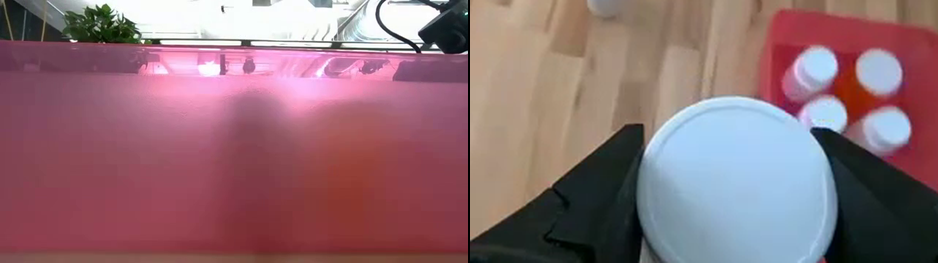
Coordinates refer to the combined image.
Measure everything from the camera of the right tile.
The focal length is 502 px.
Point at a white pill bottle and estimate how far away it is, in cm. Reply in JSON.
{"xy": [736, 195], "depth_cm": 8.7}
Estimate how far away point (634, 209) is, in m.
0.087
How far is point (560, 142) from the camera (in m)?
0.508
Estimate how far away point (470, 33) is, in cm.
53.9
